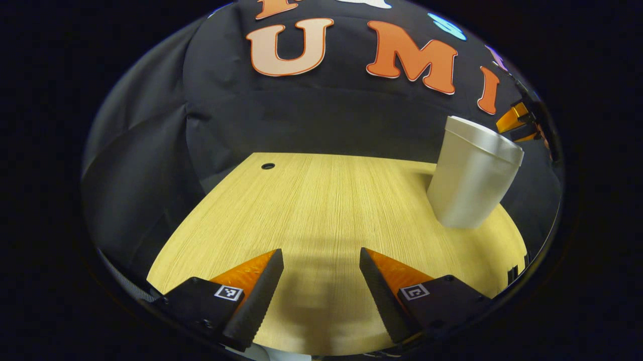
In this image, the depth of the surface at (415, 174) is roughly 51.4 cm.
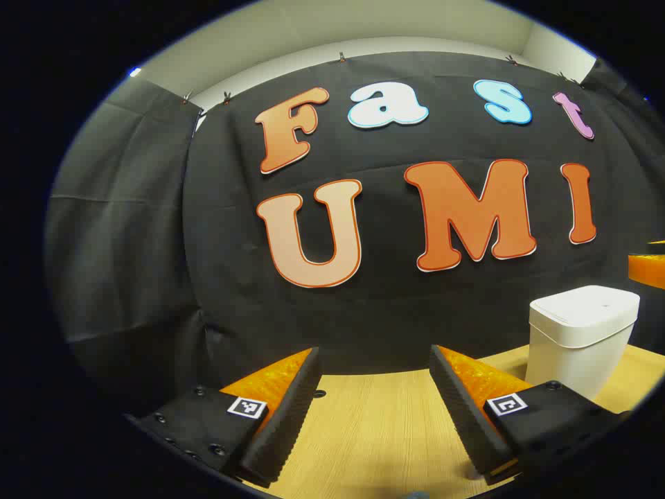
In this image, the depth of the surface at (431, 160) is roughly 43.9 cm.
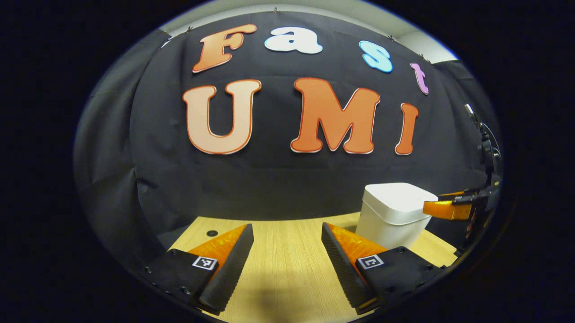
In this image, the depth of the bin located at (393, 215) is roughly 22.7 cm.
